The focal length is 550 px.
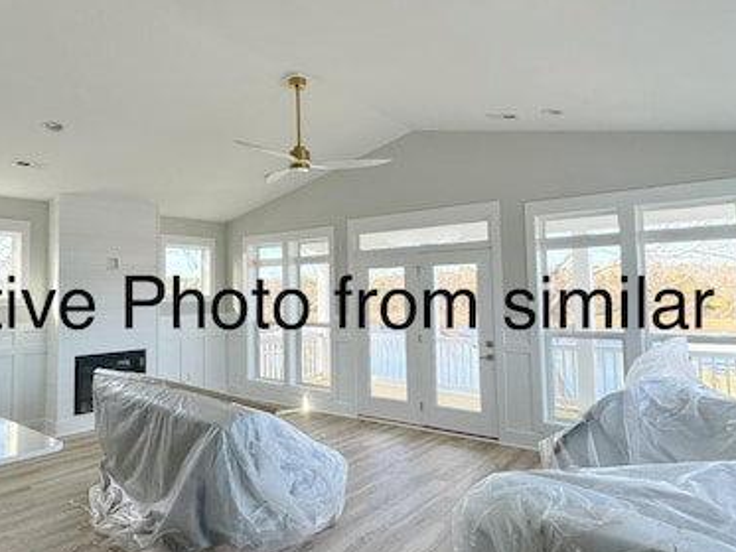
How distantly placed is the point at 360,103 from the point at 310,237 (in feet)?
7.41

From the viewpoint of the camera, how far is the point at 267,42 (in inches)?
137

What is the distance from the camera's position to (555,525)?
4.57 feet

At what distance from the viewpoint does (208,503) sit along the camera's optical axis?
302cm

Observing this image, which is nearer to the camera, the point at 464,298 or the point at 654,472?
the point at 654,472

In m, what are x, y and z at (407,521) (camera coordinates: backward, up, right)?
(-3.58, -1.58, 0.24)

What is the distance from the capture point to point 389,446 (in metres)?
5.22

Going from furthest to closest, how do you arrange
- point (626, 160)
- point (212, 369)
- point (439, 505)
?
point (212, 369) → point (626, 160) → point (439, 505)

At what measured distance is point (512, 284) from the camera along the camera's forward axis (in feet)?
17.3

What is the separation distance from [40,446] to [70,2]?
97.0 inches

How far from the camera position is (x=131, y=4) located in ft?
10.4

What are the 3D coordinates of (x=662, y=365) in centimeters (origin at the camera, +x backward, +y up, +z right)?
(-325, -51, 169)

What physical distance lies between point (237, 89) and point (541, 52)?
7.90ft

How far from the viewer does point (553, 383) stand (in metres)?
5.10

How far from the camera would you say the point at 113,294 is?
20.1ft

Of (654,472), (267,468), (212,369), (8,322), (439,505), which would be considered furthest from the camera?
(212,369)

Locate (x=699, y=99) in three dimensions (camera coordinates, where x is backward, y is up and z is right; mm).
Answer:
(-3570, 1136, 2112)

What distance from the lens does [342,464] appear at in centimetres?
359

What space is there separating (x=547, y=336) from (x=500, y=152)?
179cm

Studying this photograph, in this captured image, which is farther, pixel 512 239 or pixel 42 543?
pixel 512 239

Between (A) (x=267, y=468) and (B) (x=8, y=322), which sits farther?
(B) (x=8, y=322)

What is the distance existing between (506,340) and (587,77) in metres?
2.62

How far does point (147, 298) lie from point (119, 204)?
1168 millimetres
